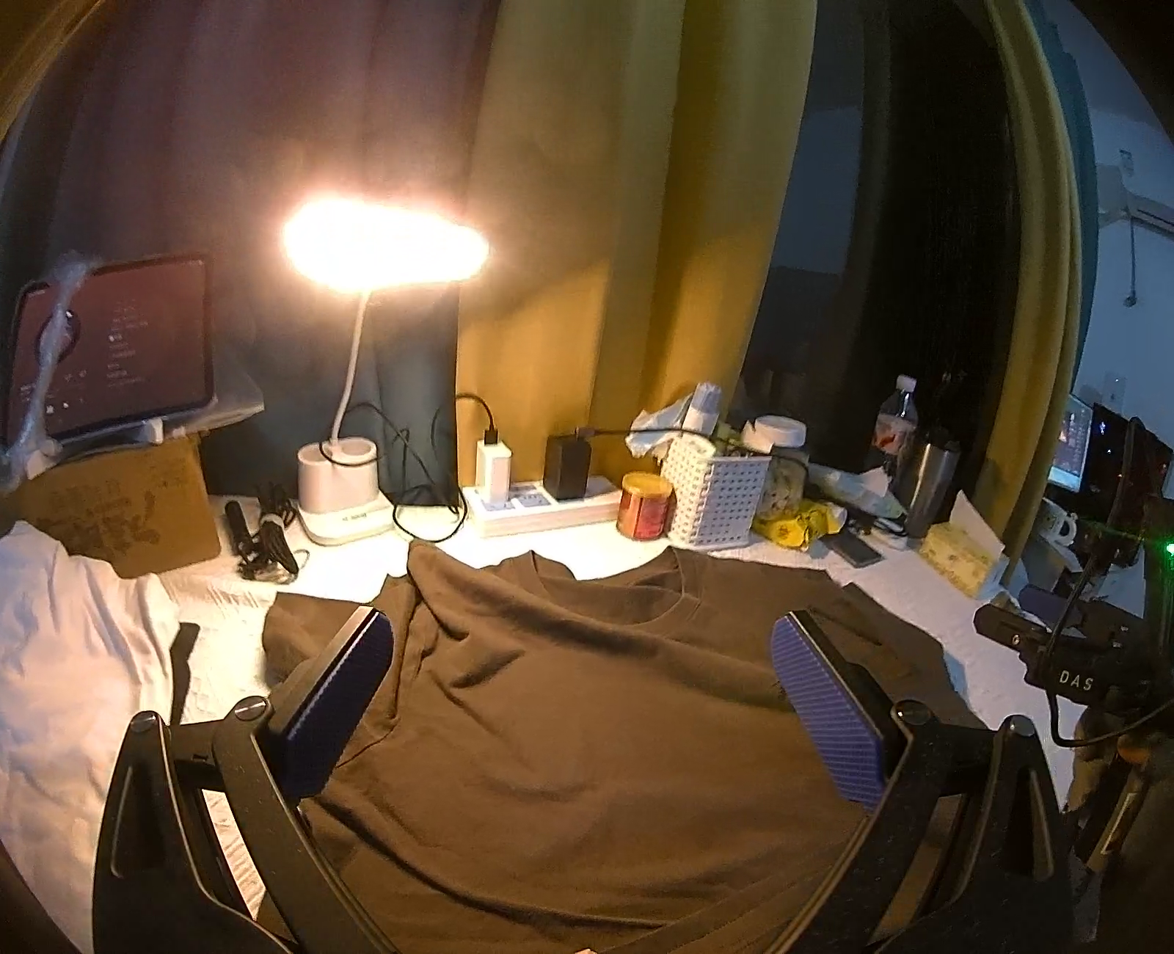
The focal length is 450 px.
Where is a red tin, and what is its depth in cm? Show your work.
Position in the image: (643, 507)
Edges: (638, 541), (649, 473)
Size in pixels = sqrt((649 - 638)^2 + (541 - 473)^2) = 69 px
Physical size: about 7.8 cm
Distance from the camera = focal length * physical size / size in pixels = 450 * 7.8 / 69 = 50.9 cm
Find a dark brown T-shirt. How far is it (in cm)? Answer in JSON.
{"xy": [572, 705], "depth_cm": 28.6}
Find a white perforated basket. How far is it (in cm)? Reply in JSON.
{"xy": [715, 500], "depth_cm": 47.3}
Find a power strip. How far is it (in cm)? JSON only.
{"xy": [543, 507], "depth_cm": 49.5}
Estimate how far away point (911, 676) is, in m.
0.302
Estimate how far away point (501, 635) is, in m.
0.333
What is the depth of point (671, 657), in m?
0.321
